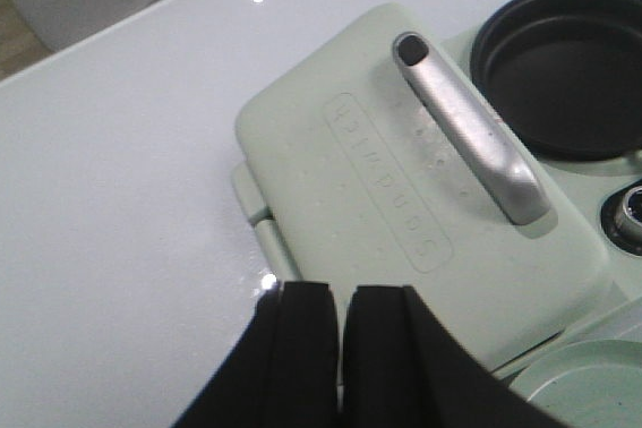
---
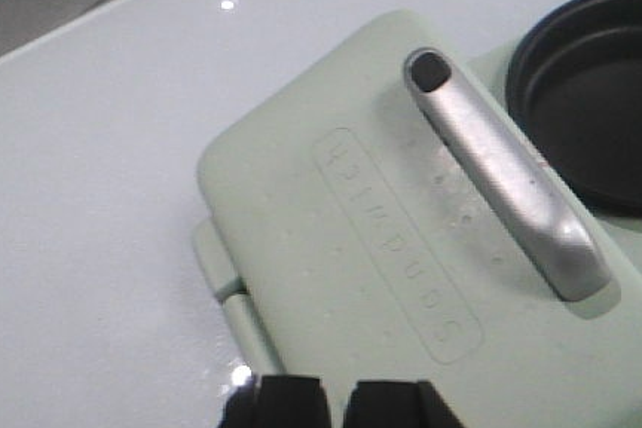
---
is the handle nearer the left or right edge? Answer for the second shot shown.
Right.
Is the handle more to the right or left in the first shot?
Right.
